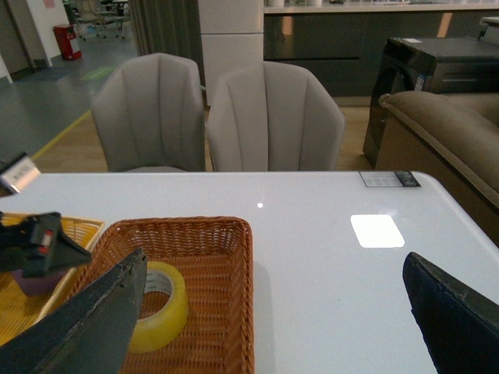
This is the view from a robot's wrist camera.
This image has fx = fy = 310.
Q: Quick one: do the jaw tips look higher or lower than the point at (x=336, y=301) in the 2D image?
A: higher
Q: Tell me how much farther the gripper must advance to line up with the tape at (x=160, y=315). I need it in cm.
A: 17.8 cm
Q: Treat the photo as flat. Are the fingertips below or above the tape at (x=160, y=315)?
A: above
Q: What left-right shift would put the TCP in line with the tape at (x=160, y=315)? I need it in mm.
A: left: 120 mm
